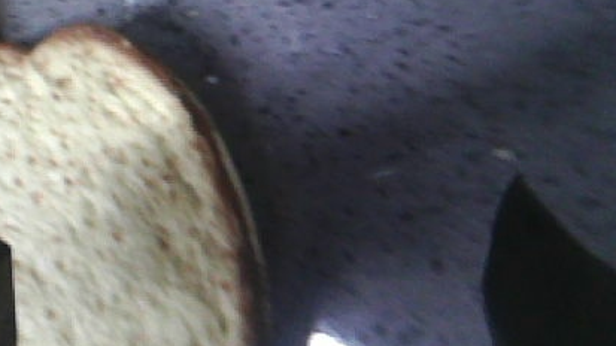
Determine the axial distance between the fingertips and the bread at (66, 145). 5cm
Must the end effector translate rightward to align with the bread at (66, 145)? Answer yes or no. no
